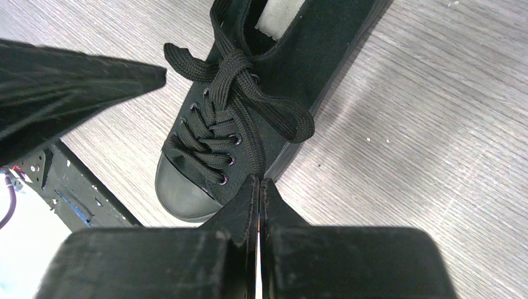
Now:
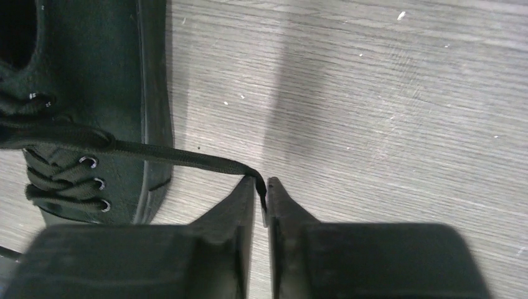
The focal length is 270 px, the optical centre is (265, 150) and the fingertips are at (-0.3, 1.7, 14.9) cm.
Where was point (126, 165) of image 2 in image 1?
[260, 155]
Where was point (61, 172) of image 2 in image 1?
[210, 139]
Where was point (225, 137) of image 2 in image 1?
[350, 167]
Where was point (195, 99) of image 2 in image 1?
[340, 124]
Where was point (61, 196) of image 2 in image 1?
[196, 156]
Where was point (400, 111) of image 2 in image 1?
out of view
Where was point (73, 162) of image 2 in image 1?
[225, 135]
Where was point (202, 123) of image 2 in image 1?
[335, 146]
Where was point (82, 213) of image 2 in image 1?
[201, 178]
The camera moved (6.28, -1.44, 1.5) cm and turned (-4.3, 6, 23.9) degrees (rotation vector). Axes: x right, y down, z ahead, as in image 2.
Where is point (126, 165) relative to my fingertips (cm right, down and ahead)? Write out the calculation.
Same point in image 1: (260, 155)
Lens distortion: small
With the camera's turn undone = (260, 155) rotated by (4.3, -6, -23.9) degrees = (231, 143)
Parallax in x = 231 - 126 = 105 px
Pixels from centre = 231 - 265 = -34 px
Depth = (focal length * move right - pixels from centre * move ahead) / parallax = (270 * 6.28 - (-34) * 1.5) / 105 = (1695.6 - (-51)) / 105 = 1746.6 / 105 = 16.6 cm
Right of the camera = (x - centre x) * depth / focal length = (126 - 265) * 16.6 / 270 = -8.5 cm
Down from the camera = (y - centre y) * depth / focal length = (165 - 150) * 16.6 / 270 = 0.9 cm
Offset = (right, down, depth) - fingertips = (-8.5, 0.9, 16.6) - (-0.3, 1.7, 14.9) = (-8.2, -0.8, 1.7) cm
Between the fingers? no
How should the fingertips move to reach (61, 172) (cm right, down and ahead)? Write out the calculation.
Same point in image 1: (210, 139)
Lens distortion: small
With the camera's turn undone = (210, 139) rotated by (4.3, -6, -23.9) degrees = (176, 149)
Parallax in x = 176 - 61 = 115 px
Pixels from centre = 176 - 265 = -89 px
Depth = (focal length * move right - pixels from centre * move ahead) / parallax = (270 * 6.28 - (-89) * 1.5) / 115 = (1695.6 - (-133.5)) / 115 = 1829.1 / 115 = 15.9 cm
Right of the camera ~ -12.2 cm
Down from the camera ~ 1.3 cm
Offset = (right, down, depth) - fingertips = (-12.2, 1.3, 15.9) - (-0.3, 1.7, 14.9) = (-11.9, -0.4, 1.0) cm
Between the fingers? no
